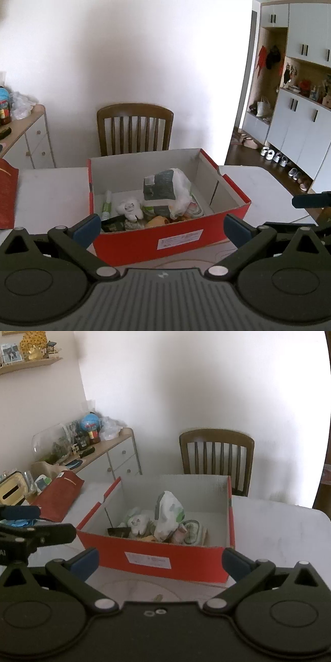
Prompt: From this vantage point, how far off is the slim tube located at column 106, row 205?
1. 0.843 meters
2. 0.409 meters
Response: 2.

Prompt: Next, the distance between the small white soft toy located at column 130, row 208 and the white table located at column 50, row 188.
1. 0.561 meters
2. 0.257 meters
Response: 2.

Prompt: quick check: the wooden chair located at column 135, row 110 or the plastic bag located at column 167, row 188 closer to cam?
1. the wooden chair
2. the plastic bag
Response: 2.

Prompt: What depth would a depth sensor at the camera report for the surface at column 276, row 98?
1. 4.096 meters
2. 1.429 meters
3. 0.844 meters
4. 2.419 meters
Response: 4.

